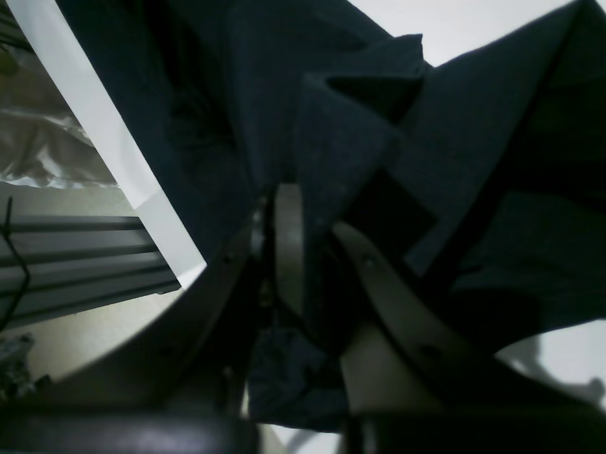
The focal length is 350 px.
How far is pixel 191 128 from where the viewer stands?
291 mm

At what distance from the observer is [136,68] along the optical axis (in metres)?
0.301

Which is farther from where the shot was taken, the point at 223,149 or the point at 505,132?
the point at 223,149

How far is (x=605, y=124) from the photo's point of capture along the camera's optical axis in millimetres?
175

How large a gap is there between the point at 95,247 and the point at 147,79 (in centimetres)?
15.1

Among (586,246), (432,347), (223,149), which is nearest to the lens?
(432,347)

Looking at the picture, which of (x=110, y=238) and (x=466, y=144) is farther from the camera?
(x=110, y=238)

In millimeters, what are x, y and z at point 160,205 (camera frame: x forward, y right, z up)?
(327, -136, 20)

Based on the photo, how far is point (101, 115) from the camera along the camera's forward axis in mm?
346

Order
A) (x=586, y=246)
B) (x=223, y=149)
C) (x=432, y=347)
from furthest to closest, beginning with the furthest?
(x=223, y=149) → (x=586, y=246) → (x=432, y=347)

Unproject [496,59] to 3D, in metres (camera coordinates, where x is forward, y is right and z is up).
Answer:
(0.196, 0.109, 0.095)

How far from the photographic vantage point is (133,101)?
0.301 metres

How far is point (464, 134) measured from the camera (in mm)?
198

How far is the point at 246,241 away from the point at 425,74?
17.6 centimetres

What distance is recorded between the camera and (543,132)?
0.185 meters

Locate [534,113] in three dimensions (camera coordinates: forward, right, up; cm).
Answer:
(18.5, 12.3, 6.0)

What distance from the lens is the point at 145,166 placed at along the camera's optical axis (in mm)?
331

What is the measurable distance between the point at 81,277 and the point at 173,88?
0.564 feet

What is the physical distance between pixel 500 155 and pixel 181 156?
235 millimetres

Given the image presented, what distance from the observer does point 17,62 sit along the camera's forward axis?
0.931 meters

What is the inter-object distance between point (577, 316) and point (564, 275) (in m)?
0.028

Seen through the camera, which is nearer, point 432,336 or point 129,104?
point 432,336

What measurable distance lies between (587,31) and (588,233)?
105mm
